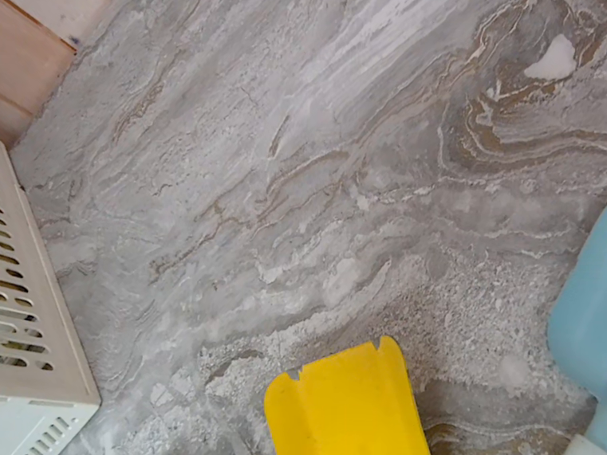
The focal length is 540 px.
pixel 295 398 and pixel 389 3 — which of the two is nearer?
pixel 295 398

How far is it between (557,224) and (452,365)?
0.071 meters

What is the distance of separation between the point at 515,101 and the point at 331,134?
10.1 centimetres

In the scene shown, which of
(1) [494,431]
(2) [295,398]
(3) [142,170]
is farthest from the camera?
(3) [142,170]

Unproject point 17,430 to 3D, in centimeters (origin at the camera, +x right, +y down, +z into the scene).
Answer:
(-15.5, 10.7, 31.5)

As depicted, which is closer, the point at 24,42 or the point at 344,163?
the point at 344,163

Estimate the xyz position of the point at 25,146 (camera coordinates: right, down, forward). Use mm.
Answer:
(-218, -56, 496)

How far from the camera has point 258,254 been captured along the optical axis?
0.306m

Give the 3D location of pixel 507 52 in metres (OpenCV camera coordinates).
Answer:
(0.098, -0.076, 0.254)

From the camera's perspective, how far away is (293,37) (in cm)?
34.8

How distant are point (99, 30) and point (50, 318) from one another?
0.229 meters

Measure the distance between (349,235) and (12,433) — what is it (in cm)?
21.2

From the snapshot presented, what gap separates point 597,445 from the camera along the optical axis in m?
0.160

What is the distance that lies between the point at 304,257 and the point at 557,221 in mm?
130

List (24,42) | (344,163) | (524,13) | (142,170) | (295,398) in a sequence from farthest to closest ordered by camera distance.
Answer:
(24,42)
(142,170)
(344,163)
(524,13)
(295,398)

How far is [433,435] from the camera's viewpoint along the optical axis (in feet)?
0.692

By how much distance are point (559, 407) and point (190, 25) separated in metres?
0.343

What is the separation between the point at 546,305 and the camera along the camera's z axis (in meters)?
0.201

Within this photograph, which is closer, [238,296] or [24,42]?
[238,296]

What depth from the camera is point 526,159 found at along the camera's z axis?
0.229m

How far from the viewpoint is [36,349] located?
0.344m

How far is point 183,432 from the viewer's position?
29.5cm

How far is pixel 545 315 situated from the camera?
200mm
